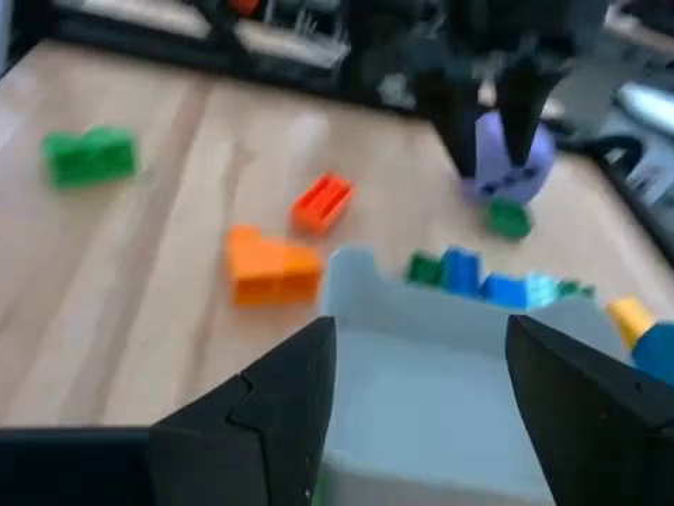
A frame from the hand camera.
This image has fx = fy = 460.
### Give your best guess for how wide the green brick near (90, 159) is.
~3.7 centimetres

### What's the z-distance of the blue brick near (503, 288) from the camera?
~37.1 centimetres

